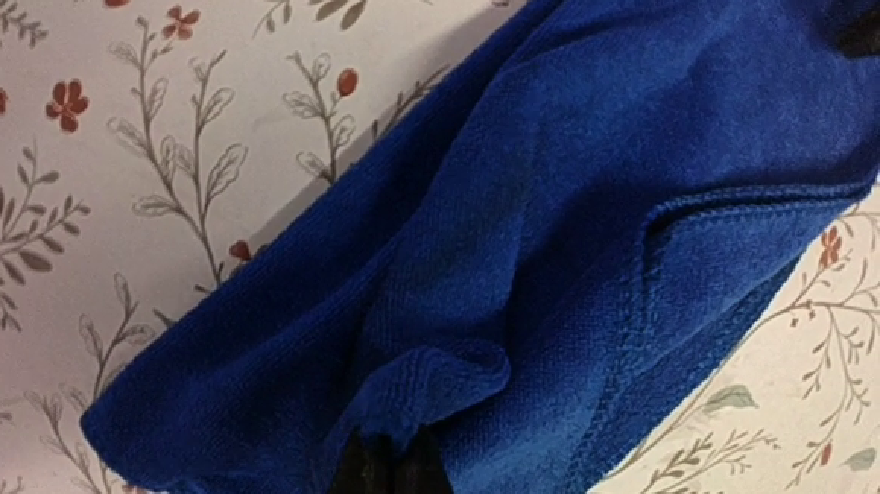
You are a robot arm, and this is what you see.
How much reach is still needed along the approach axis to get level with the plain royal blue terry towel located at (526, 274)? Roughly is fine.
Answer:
5 cm more.
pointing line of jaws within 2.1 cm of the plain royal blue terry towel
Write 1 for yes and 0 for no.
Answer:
0
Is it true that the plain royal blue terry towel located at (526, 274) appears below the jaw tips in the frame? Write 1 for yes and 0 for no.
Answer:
0.
